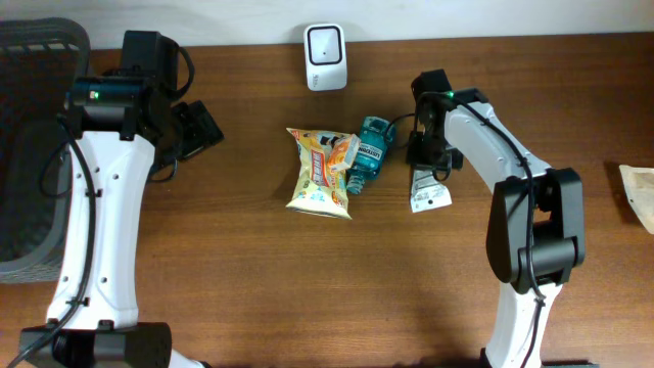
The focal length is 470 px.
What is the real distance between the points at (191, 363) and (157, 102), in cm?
37.9
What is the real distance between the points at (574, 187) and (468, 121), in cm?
17.1
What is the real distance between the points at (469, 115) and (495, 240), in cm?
18.6
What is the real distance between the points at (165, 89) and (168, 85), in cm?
0.7
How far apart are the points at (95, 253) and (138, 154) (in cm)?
9.8
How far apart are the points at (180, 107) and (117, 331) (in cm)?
32.8
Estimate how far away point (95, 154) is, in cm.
43.1
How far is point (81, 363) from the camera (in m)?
0.45
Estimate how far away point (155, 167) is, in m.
0.62
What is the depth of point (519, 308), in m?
0.58
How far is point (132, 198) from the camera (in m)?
0.45
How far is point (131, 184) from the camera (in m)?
0.44
